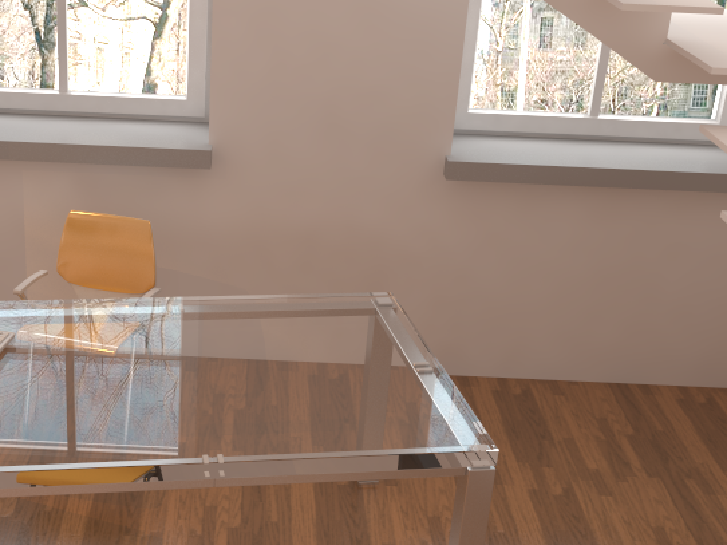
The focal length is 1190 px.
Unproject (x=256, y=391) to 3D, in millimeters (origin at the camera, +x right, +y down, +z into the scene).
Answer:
(-311, 347, 3432)

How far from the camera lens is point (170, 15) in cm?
672

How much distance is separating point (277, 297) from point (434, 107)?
48.3 inches

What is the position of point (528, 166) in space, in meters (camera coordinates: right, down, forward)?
(0.66, -0.42, 4.91)

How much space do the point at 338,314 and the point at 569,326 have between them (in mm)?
1615

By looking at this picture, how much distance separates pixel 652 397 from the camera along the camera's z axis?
5307 mm

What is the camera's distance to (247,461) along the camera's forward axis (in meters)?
3.07

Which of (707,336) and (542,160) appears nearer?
(542,160)

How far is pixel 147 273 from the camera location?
448 centimetres

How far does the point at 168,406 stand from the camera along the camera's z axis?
3300 millimetres

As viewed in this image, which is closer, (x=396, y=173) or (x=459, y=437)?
(x=459, y=437)

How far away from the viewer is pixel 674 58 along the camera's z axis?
4.18m

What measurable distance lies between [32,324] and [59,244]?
1.30m

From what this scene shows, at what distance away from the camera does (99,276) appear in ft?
14.8

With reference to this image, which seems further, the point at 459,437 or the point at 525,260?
the point at 525,260

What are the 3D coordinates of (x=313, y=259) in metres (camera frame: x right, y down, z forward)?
(-0.21, -0.06, 5.08)

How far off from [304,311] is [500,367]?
1.59 m

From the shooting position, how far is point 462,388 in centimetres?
522

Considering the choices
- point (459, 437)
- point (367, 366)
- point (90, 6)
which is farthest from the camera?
point (90, 6)

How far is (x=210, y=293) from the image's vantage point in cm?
510

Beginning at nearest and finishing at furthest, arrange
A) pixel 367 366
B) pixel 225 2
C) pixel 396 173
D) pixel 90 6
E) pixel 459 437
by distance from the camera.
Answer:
pixel 459 437
pixel 367 366
pixel 225 2
pixel 396 173
pixel 90 6

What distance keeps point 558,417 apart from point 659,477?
0.53 m

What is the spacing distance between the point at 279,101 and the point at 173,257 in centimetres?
81
